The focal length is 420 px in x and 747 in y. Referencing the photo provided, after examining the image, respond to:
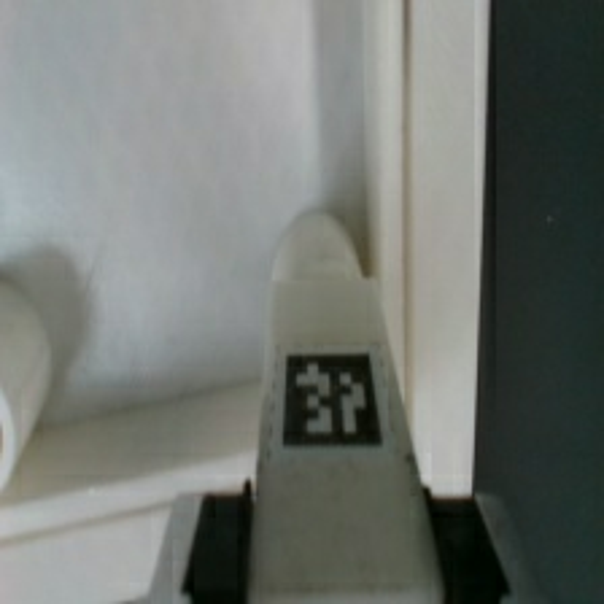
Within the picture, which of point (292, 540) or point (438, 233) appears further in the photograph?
point (438, 233)

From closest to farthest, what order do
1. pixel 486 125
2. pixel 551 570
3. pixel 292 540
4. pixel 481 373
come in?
pixel 292 540 → pixel 486 125 → pixel 481 373 → pixel 551 570

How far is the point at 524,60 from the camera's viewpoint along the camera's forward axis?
0.143 meters

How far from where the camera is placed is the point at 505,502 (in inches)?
7.28

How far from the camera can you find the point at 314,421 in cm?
7.9

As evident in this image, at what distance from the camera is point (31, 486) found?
0.146 m

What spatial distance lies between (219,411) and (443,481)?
79mm

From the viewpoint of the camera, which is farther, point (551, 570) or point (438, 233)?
point (551, 570)

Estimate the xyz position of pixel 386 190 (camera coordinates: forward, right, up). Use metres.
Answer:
(0.120, 0.023, 0.017)

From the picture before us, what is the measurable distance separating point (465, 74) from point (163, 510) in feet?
0.399

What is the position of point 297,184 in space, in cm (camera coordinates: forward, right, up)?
(14.5, -0.3, 2.2)

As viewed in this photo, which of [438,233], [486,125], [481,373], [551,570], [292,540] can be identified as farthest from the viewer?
[551,570]

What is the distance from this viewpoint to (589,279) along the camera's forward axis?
0.163 m

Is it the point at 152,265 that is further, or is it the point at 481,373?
the point at 481,373

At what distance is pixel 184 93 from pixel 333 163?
0.163ft

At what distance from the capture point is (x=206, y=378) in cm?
16.0

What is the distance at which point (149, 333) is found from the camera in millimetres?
154

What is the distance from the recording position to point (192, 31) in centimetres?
13.2

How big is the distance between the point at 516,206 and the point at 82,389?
16.3 centimetres

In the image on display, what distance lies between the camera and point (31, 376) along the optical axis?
14.2cm

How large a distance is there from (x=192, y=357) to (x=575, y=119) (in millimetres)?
144

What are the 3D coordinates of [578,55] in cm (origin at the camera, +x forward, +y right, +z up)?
(14.4, 9.2, 4.6)

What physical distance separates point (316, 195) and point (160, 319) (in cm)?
6.1
